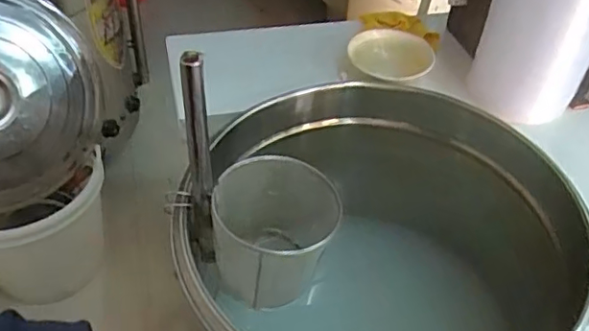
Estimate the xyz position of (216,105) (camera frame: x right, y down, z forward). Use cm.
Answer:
(-16.6, -12.9, 122.1)

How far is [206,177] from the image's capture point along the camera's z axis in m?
0.690

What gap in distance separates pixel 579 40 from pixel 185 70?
0.609 metres

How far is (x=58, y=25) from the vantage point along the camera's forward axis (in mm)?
1390

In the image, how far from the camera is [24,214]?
154.6cm

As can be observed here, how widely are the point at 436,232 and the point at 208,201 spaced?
61.9 cm

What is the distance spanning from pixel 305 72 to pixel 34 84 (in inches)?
29.74

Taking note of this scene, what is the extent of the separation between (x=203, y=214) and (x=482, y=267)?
72.6 cm

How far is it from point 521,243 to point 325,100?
51.8 cm

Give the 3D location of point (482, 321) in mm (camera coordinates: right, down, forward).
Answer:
(427, 356, 1293)

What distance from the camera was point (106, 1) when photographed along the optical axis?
1.569 m

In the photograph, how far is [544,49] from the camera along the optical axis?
90.7 centimetres

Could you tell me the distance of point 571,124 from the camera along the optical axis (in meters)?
0.963

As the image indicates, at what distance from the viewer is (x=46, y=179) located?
143.1cm

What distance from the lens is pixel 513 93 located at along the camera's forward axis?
96.9 centimetres

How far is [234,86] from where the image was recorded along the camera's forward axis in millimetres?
1199

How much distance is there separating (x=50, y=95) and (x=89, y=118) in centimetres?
19.3

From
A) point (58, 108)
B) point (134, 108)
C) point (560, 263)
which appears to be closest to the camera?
point (560, 263)

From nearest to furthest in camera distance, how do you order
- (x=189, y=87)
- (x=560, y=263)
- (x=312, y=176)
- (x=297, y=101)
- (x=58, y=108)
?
(x=189, y=87), (x=312, y=176), (x=297, y=101), (x=560, y=263), (x=58, y=108)

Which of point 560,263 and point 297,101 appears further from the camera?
point 560,263

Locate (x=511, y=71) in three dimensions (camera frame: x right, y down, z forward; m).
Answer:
(0.368, -0.159, 0.959)

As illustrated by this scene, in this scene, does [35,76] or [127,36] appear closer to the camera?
[35,76]
